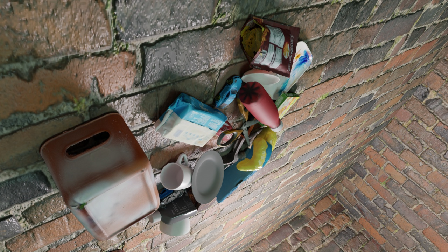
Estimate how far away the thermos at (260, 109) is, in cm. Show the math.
Opposite edges: (244, 84), (278, 131)
Actual span parallel to the image plane: about 17.4 cm
Span in the image = sqrt((278 - 244)^2 + (131 - 84)^2) = 58 px
Focal length: about 320 px
Depth = focal length * actual span / span in the image = 320 * 17.4 / 58 = 96.0 cm
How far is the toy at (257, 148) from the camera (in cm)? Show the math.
Opposite edges: (270, 128), (241, 171)
Actual span parallel to the image plane: about 18.3 cm
Span in the image = sqrt((270 - 241)^2 + (171 - 128)^2) = 52 px
Depth = focal length * actual span / span in the image = 320 * 18.3 / 52 = 112.6 cm
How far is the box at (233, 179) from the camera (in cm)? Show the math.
Opposite edges: (252, 148), (218, 202)
Actual span parallel to the image plane: about 25.6 cm
Span in the image = sqrt((252 - 218)^2 + (202 - 148)^2) = 64 px
Depth = focal length * actual span / span in the image = 320 * 25.6 / 64 = 128.0 cm
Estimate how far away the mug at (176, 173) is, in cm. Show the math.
Opposite edges: (181, 153), (181, 189)
Actual span parallel to the image plane: about 11.2 cm
Span in the image = 189 - 153 = 36 px
Depth = focal length * actual span / span in the image = 320 * 11.2 / 36 = 99.6 cm
